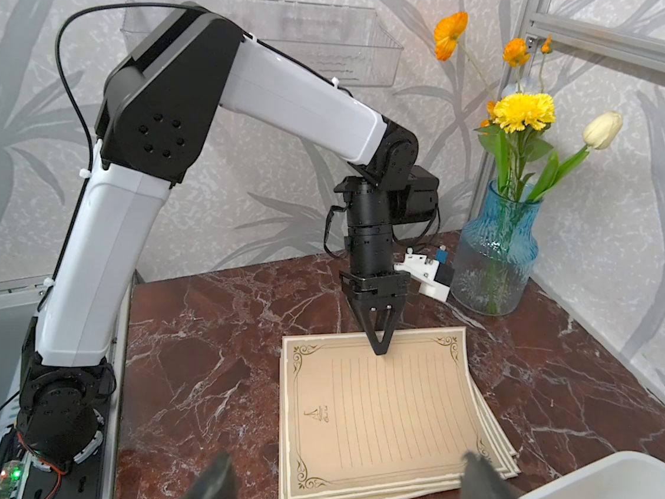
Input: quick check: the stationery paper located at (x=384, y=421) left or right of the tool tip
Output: Relative to my fingers, the stationery paper located at (x=384, y=421) is on my right.
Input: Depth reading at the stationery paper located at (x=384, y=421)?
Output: Judging by eye, the stationery paper located at (x=384, y=421) is 50.5 cm from the camera.
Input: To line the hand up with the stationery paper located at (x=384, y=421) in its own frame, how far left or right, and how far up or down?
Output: To center the stationery paper located at (x=384, y=421) on the tool axis, the gripper moves 4.6 cm to the right and 32.6 cm down.
